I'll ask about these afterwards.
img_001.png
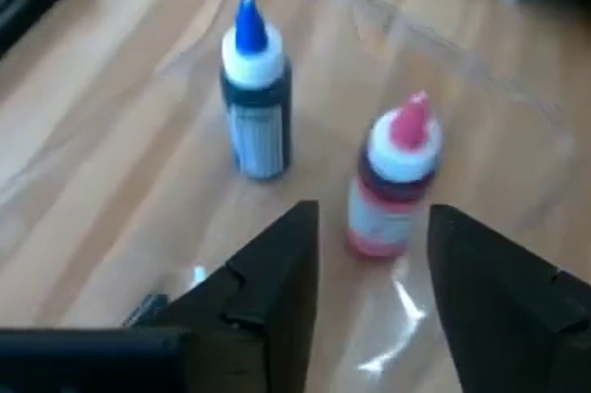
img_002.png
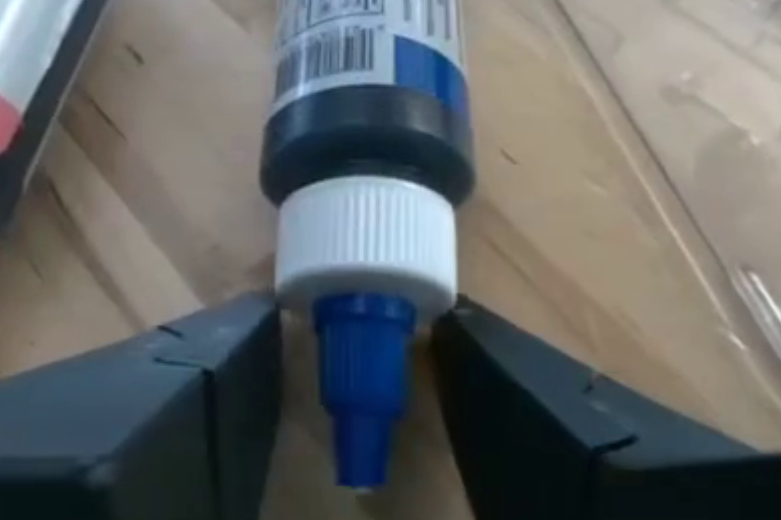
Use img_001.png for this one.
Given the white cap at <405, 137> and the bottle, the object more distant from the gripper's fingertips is the bottle.
